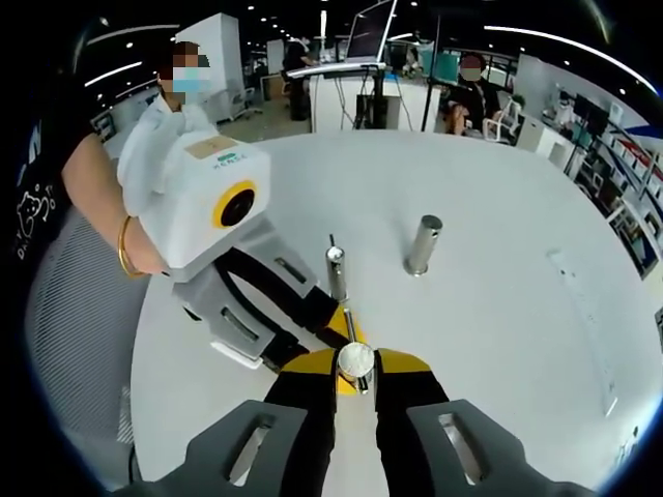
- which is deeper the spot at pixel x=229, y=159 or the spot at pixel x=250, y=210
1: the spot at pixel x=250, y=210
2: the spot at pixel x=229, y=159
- 1
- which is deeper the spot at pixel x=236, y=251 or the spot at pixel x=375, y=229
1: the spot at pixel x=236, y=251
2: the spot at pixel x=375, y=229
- 2
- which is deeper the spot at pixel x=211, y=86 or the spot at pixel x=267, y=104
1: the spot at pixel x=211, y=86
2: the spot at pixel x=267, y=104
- 2
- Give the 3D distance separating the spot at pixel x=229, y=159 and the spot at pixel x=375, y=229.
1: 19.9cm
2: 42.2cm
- 1
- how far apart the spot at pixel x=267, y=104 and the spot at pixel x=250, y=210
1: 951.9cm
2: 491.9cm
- 2
